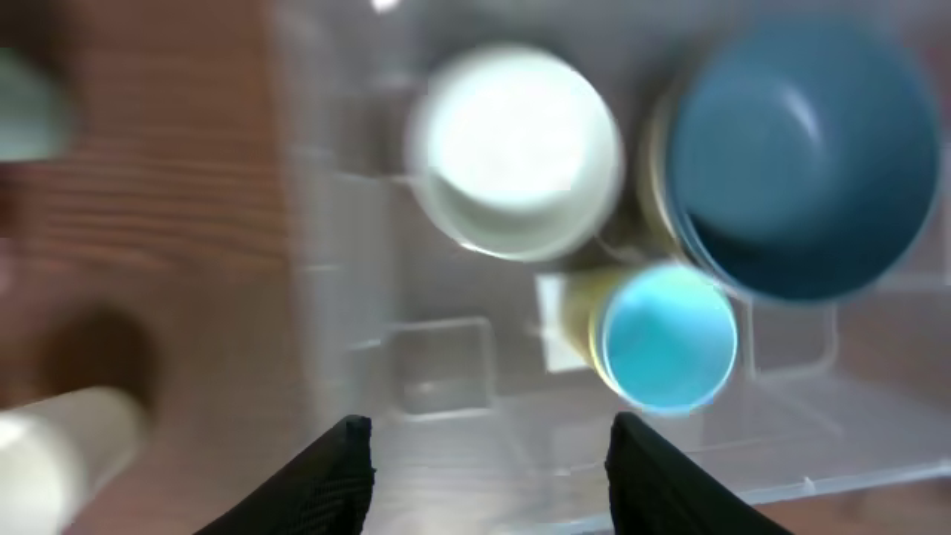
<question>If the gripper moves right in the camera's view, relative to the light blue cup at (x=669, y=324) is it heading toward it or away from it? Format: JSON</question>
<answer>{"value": "toward it"}</answer>
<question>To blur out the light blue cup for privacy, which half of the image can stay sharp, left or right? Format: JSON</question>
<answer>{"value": "left"}</answer>
